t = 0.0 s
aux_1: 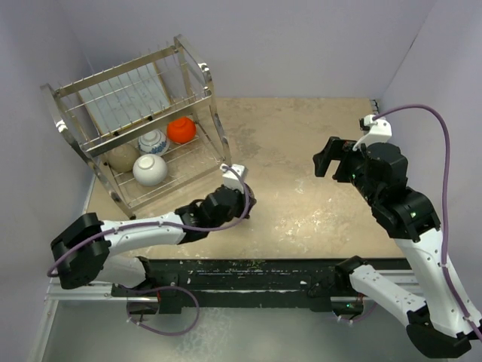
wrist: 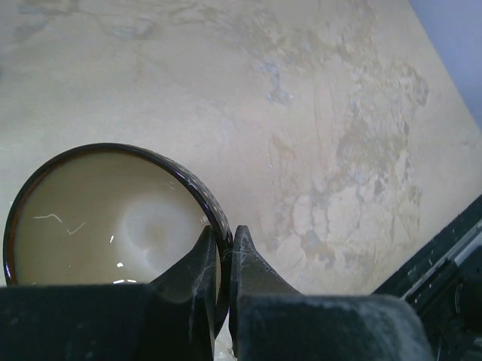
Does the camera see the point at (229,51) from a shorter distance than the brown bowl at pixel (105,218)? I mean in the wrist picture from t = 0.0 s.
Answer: No.
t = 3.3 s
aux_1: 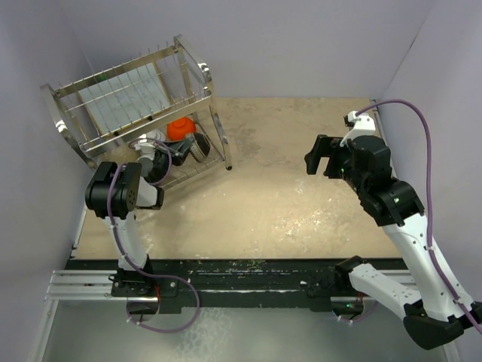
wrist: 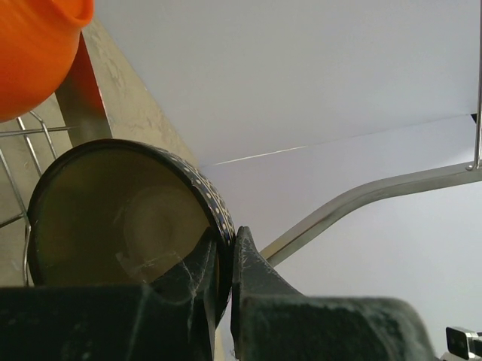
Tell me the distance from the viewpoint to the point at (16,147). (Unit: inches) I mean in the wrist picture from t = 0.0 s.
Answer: Around 8.9 inches.
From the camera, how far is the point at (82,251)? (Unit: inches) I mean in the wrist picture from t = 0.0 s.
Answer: Around 6.0 inches.
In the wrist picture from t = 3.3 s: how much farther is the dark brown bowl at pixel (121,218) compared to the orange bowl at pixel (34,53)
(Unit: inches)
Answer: Around 1.8 inches.
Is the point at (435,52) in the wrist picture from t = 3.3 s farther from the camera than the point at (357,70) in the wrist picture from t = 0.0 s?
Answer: Yes.
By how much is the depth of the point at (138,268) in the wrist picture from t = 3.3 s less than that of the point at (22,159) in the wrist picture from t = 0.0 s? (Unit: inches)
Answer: 2.7 inches.
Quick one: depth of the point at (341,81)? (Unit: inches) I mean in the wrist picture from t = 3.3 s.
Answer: Around 25.8 inches.
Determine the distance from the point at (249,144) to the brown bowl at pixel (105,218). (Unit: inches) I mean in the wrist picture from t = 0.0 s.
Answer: Around 7.2 inches.
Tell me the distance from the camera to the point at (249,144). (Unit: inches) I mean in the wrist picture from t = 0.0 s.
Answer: Around 12.2 inches.
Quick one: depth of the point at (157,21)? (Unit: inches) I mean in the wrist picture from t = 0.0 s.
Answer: Around 11.9 inches.
